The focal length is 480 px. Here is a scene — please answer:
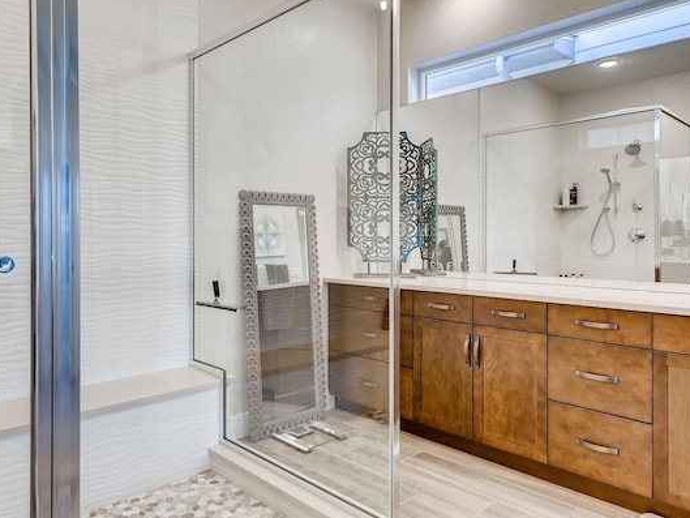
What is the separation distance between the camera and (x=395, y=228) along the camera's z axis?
70.0 inches

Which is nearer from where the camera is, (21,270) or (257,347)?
(21,270)

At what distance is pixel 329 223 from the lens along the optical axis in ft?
7.52

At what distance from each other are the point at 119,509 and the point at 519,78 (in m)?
2.79

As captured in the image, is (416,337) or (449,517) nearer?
(449,517)

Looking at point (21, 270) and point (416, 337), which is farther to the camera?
point (416, 337)

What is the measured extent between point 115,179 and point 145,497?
48.4 inches

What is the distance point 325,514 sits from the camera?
5.97ft

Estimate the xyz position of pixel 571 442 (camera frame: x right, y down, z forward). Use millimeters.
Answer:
(1003, 811, 2092)

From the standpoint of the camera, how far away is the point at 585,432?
6.74ft

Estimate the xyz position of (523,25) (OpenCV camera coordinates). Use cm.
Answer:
(99, -129, 259)

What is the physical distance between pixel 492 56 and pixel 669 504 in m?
2.39

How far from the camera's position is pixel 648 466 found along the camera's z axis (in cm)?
187

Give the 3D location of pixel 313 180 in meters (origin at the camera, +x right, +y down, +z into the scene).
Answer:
(-0.15, -0.38, 2.30)

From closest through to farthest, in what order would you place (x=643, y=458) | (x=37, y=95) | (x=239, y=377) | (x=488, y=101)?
(x=37, y=95) → (x=643, y=458) → (x=239, y=377) → (x=488, y=101)

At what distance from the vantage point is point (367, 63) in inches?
85.8

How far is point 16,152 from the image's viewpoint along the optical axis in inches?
59.5

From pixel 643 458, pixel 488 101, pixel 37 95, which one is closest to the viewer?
pixel 37 95

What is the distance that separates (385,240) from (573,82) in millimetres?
1456

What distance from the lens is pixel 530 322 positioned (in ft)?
7.33

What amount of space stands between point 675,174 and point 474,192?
1050 millimetres

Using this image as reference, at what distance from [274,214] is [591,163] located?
5.36 feet

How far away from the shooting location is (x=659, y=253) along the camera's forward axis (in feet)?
7.27
